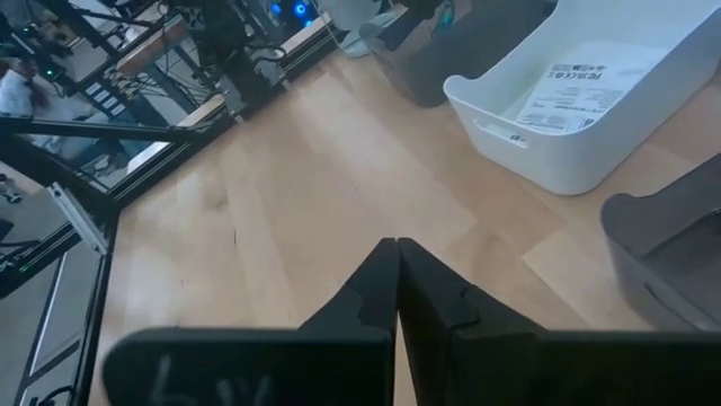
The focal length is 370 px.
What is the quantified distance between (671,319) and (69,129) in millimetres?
767

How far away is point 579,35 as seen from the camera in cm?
36.0

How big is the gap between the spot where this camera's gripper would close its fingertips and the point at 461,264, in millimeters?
212

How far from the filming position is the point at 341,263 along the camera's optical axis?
364mm

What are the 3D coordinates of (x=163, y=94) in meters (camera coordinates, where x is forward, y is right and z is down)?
(1.865, -1.007, -0.553)

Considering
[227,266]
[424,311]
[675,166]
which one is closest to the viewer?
[424,311]

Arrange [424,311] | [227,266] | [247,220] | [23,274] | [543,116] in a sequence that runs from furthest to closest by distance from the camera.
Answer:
1. [23,274]
2. [247,220]
3. [227,266]
4. [543,116]
5. [424,311]

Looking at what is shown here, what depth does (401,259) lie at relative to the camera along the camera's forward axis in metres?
0.10

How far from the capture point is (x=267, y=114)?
65.0 centimetres

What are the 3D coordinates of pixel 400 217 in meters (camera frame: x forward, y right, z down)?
(0.366, 0.040, 0.015)

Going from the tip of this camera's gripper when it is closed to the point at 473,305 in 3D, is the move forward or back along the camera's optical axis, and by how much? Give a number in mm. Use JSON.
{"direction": "back", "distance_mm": 40}

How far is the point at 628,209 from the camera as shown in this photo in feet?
0.65

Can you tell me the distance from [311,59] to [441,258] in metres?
0.51

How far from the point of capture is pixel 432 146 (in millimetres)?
406

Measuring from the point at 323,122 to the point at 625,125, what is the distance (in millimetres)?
380

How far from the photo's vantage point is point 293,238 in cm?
42.0

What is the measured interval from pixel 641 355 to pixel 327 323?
0.04 meters

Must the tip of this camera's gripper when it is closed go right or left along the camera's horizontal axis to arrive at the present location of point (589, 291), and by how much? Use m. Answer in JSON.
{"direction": "right", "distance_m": 0.147}

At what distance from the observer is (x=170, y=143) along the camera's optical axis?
69.5cm

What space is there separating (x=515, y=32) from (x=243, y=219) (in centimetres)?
40.8

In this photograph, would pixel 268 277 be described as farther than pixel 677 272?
Yes

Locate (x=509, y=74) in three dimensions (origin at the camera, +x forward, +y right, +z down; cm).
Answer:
(35.5, 14.6, -12.4)

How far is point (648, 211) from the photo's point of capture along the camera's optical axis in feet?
0.68

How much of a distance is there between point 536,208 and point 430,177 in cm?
11.0

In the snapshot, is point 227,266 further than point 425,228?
Yes

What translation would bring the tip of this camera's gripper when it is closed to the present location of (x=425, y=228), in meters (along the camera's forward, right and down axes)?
(0.234, 0.051, 0.006)

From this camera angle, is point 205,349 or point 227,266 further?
point 227,266
